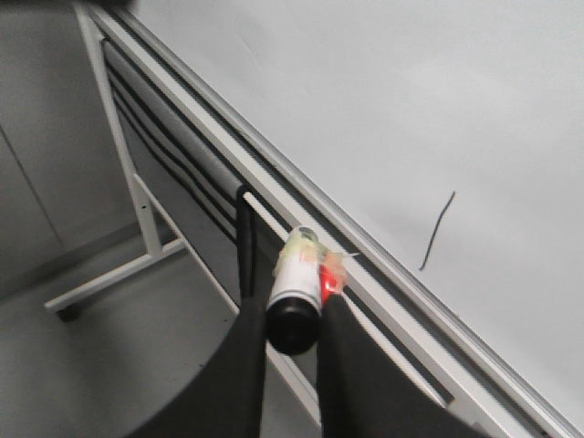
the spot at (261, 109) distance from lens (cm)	39.3
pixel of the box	no box in view
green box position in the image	not in the image
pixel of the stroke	(434, 232)
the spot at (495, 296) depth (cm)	26.8
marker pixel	(297, 279)
